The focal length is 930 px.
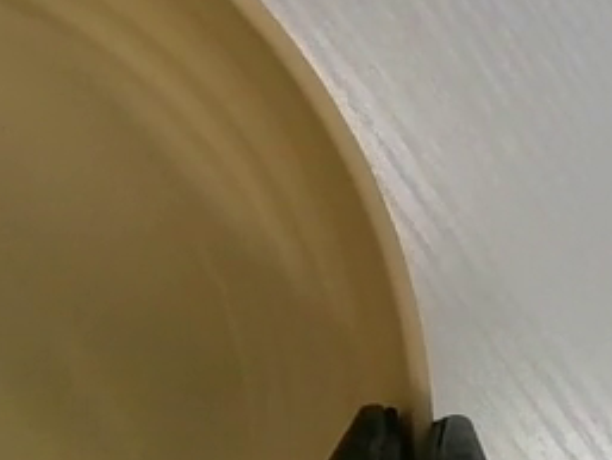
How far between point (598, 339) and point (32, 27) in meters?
0.12

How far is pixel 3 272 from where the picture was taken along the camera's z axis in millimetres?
169

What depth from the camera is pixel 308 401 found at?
0.17m

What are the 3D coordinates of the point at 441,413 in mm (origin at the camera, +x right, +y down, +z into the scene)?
(26, 35, 174)

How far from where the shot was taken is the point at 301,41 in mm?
173

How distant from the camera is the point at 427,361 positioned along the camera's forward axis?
17.0 centimetres

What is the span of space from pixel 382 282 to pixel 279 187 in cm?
2.4

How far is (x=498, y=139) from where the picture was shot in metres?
0.17

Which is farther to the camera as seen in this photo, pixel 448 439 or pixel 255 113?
pixel 255 113

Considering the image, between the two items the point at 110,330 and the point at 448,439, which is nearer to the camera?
the point at 448,439

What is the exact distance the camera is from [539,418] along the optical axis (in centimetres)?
17.5

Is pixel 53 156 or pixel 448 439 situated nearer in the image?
pixel 448 439

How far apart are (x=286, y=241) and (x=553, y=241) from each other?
51 millimetres

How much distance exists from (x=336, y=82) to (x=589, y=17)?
0.05 meters

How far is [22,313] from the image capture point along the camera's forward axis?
0.557 ft

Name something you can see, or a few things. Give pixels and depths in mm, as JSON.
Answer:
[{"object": "plate", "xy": [1, 220], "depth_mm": 169}]

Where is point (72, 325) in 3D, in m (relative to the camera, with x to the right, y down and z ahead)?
(-0.040, 0.017, 0.170)

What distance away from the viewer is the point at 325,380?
0.17m
